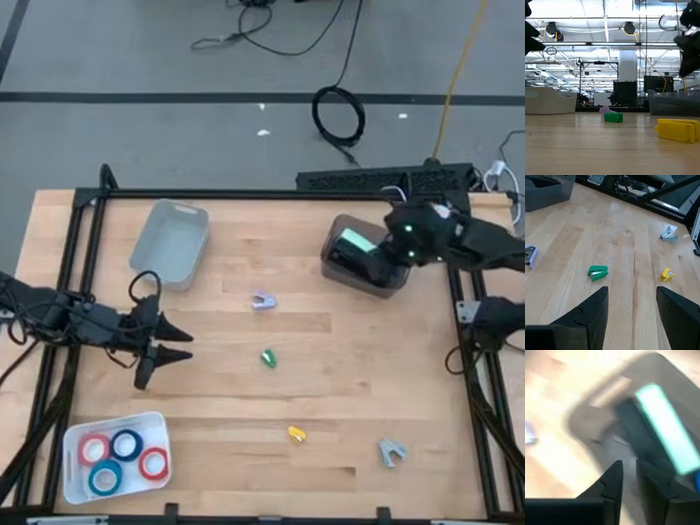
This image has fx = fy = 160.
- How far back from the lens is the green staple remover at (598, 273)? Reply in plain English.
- The depth is 11.8 inches.
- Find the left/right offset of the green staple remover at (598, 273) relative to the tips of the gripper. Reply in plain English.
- 1.9 inches to the left.
